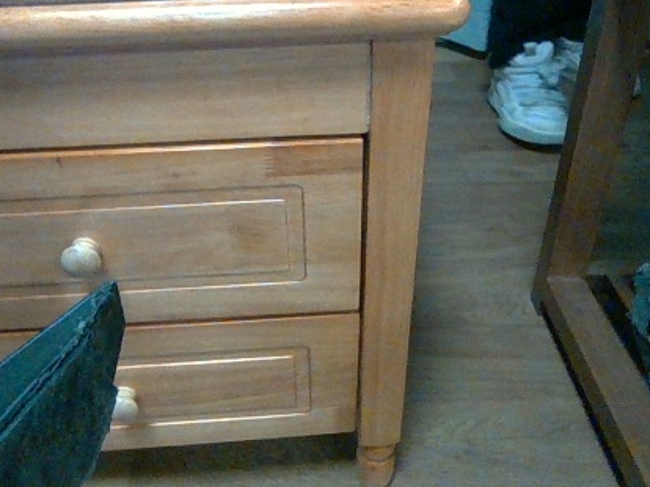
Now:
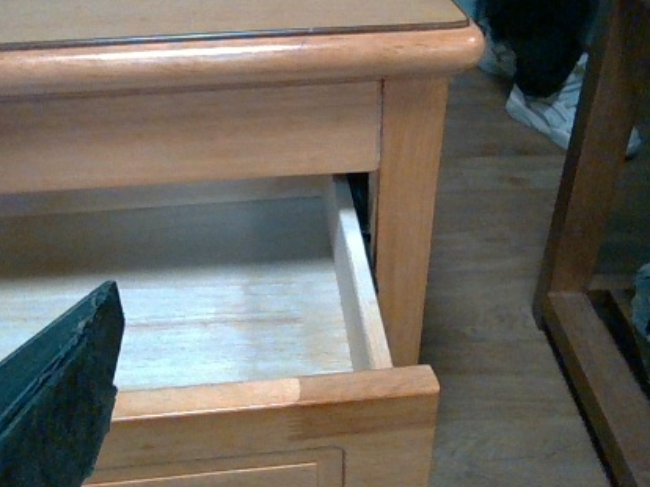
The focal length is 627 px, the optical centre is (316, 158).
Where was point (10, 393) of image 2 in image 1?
on the gripper
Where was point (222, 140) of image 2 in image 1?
[217, 99]
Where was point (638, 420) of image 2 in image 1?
[633, 399]
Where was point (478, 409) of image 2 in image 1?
[475, 391]
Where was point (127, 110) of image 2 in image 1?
[126, 68]
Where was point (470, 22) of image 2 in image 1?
out of view
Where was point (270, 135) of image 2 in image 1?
[264, 95]
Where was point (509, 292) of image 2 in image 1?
[508, 280]
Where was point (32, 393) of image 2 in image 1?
on the gripper
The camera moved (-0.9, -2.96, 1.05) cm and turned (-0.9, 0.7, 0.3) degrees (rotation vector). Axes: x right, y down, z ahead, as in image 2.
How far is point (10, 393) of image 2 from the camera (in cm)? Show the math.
Match in image 1: it moves with the camera, so can't triangulate
Depth by eye ~ 7.4 cm
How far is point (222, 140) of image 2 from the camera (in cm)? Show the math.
Match in image 1: (217, 99)
Lens distortion: small
Without the rotation = (217, 99) rotated by (0.9, -0.7, -0.3) degrees = (209, 89)
Parallax in y = 89 - 140 = -51 px
Pixels from centre = 89 - 158 = -69 px
Depth = (focal length * move down - pixels from centre * move ahead) / parallax = (627 * (-2.96) - (-69) * 1.05) / (-51) = (-1855.92 - (-72.45)) / (-51) = -1783.47 / (-51) = 35.0 cm
